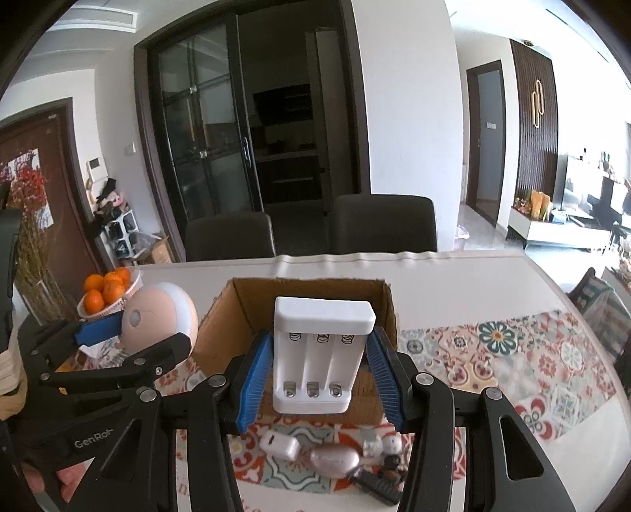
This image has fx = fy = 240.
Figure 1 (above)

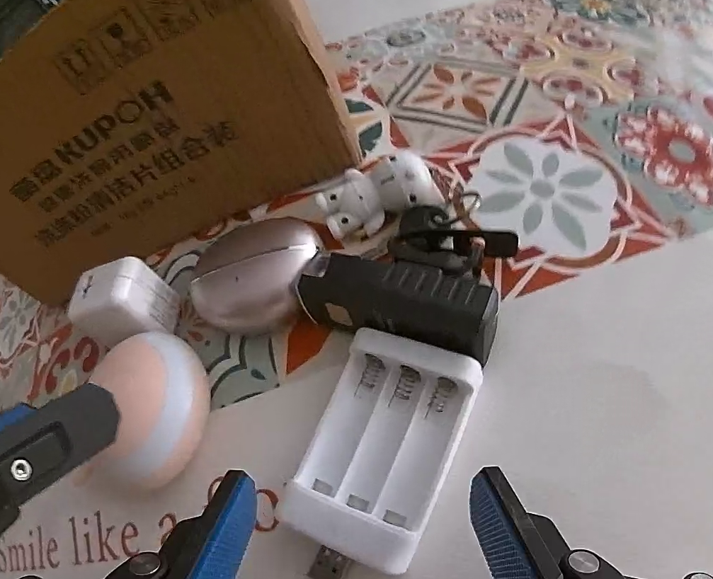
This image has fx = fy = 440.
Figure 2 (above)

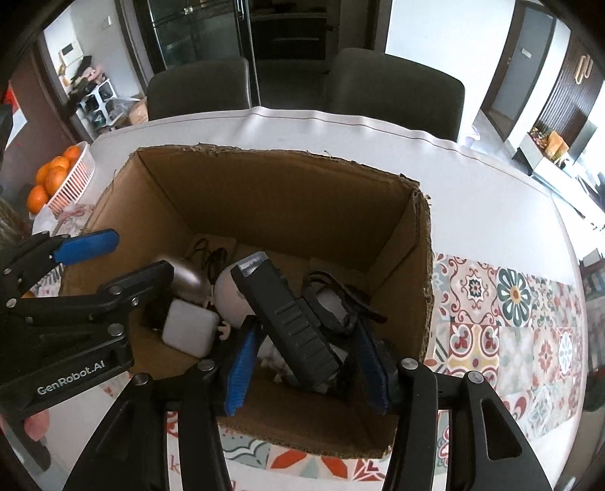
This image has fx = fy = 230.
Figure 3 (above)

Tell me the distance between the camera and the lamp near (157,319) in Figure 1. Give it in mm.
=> About 138 millimetres
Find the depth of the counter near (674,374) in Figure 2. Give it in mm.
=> About 127 millimetres
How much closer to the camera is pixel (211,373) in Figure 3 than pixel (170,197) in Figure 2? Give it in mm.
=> 140 millimetres
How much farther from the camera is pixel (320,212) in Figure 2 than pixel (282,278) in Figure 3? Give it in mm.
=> 103 millimetres
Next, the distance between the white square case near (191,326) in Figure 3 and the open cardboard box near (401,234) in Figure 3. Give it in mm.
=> About 181 millimetres
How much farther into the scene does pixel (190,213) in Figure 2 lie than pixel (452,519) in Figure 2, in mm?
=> About 99 millimetres
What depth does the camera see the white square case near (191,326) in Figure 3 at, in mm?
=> About 176 millimetres
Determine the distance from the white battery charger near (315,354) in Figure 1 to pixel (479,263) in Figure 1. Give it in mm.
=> About 666 millimetres
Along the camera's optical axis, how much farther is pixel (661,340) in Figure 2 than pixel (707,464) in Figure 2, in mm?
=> About 29 millimetres
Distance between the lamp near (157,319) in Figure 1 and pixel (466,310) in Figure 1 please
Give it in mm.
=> About 534 millimetres
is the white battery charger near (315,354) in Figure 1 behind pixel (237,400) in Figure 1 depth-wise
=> Yes
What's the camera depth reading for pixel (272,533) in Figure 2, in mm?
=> About 140 millimetres
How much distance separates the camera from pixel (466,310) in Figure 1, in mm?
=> About 452 millimetres
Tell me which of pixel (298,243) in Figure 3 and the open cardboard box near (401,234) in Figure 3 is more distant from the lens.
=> Pixel (298,243) in Figure 3
